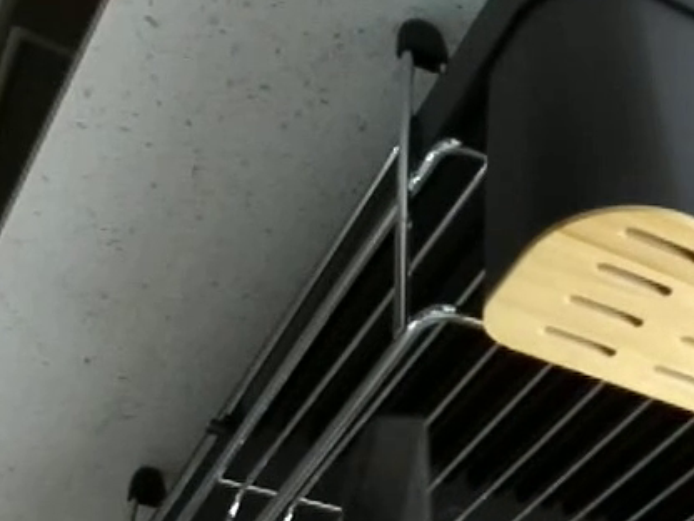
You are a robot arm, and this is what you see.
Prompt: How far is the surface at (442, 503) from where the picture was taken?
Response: 58.6 cm

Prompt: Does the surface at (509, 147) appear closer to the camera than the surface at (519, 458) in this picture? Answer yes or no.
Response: yes

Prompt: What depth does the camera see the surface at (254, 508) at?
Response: 58.9 cm

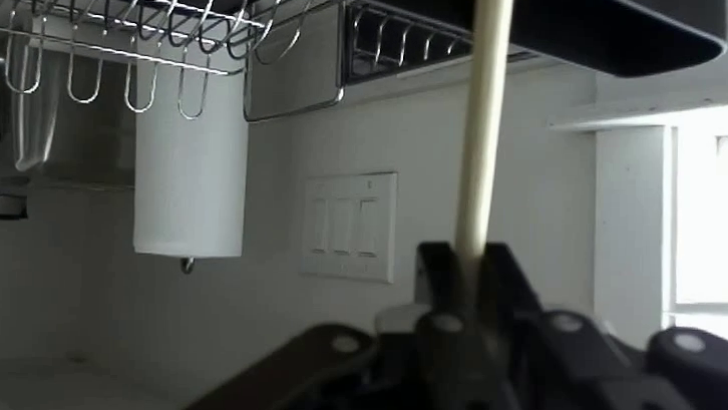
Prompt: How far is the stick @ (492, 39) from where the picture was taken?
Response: 13.7 cm

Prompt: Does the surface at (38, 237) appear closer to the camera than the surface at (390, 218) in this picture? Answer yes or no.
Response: no

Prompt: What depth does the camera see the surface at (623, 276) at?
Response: 61.5 cm

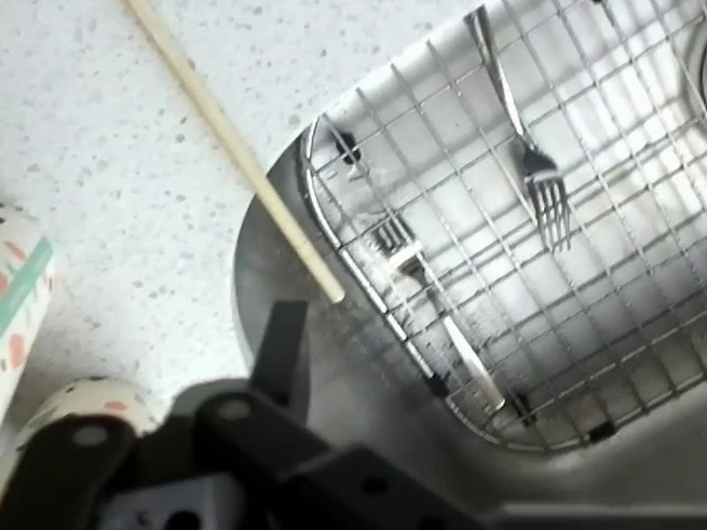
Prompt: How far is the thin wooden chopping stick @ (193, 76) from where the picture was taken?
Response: 28.4 cm

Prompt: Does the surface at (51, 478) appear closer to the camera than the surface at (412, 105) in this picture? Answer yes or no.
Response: yes

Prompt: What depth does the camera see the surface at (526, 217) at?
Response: 56.2 cm

